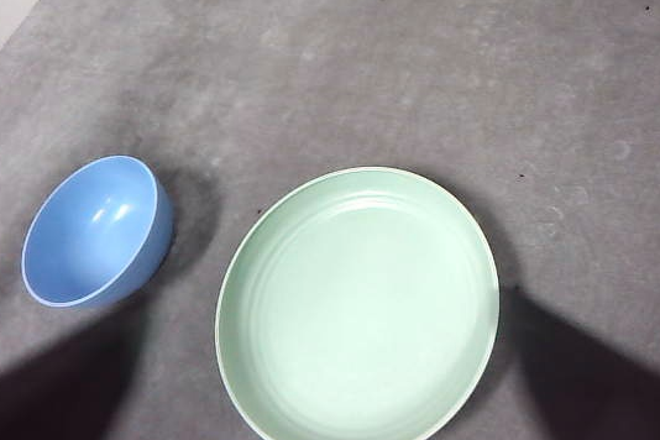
Query: Which horizontal direction in the frame leads the green plate seen at <357, 313> to the blue bowl seen at <99, 236>?
Result: left
Query: Toward the green plate seen at <357, 313> in the image: is the blue bowl seen at <99, 236> moved up or down?
Result: down
Query: Would going 0.1 meters forward take the gripper's fingertips beyond the green plate seen at <357, 313>? True or false?
Result: false
